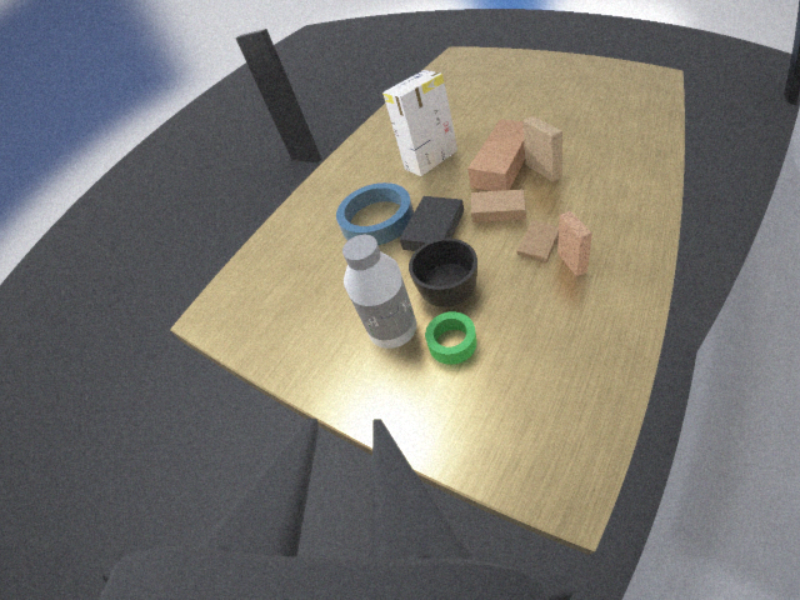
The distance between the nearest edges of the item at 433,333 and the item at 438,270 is 1.8 centimeters.
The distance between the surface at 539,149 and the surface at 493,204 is 10.5 centimeters.
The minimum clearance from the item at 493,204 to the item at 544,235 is 1.1 centimeters.
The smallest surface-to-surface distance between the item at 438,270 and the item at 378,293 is 1.6 centimeters.
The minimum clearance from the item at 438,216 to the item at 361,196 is 0.7 centimeters.
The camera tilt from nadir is 41°.
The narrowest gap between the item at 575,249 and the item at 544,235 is 0.7 centimeters.
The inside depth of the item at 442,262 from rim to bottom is 3.2 centimeters.
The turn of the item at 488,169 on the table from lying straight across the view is 61°.
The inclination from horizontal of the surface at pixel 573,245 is 90°.
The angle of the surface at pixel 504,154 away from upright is 90°.
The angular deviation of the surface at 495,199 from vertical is 90°.
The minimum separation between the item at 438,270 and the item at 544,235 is 5.3 centimeters.
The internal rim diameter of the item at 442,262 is 6.4 centimeters.
